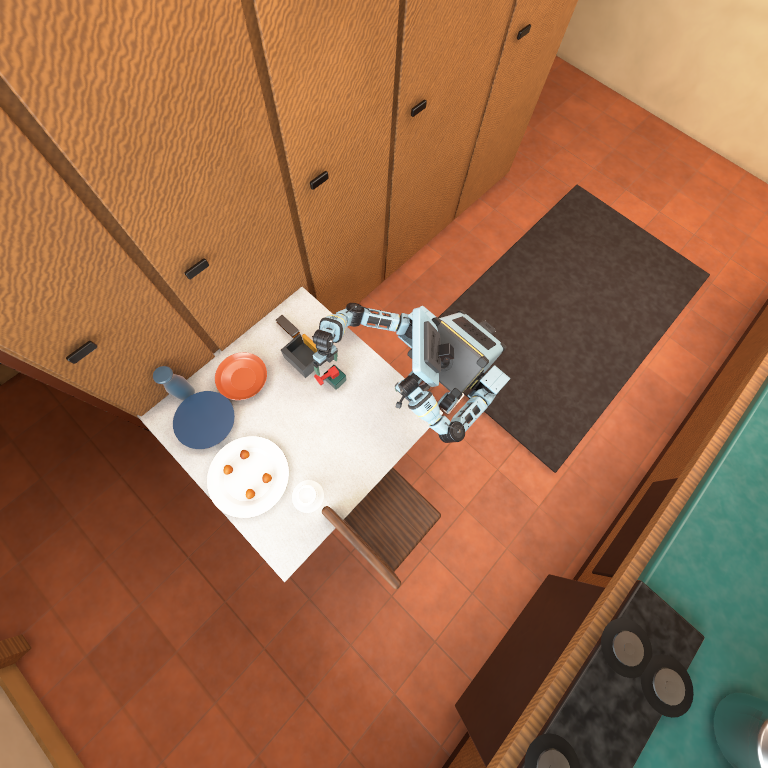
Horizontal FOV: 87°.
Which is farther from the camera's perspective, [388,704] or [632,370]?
[632,370]

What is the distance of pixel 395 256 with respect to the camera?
117.16 inches

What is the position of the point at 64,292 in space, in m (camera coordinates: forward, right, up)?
(1.257, -0.998, 0.286)

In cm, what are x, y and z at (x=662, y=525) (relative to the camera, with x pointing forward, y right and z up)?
(181.1, 125.4, -63.7)

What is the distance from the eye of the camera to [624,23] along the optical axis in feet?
12.072

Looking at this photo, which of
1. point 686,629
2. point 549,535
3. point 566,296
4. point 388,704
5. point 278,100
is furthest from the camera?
point 566,296

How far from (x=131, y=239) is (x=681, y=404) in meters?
3.478

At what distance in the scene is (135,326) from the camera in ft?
5.139

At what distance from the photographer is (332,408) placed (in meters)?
2.047

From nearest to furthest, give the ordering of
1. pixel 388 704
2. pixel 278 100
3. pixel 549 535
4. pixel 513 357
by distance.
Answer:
1. pixel 278 100
2. pixel 388 704
3. pixel 549 535
4. pixel 513 357

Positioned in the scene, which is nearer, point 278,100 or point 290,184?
point 278,100

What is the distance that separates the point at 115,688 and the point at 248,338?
206.7 centimetres

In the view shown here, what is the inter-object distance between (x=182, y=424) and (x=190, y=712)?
1.623m

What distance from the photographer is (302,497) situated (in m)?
1.838

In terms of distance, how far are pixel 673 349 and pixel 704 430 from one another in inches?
32.78

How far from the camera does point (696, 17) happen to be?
3335mm

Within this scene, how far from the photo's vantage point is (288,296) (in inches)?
88.51

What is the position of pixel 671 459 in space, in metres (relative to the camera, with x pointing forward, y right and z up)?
(2.592, 1.853, -0.486)

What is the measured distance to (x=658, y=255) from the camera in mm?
3371

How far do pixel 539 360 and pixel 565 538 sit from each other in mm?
1236

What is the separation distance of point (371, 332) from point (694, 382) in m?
2.449

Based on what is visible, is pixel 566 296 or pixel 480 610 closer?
pixel 480 610

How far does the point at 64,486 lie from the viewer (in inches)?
100.96
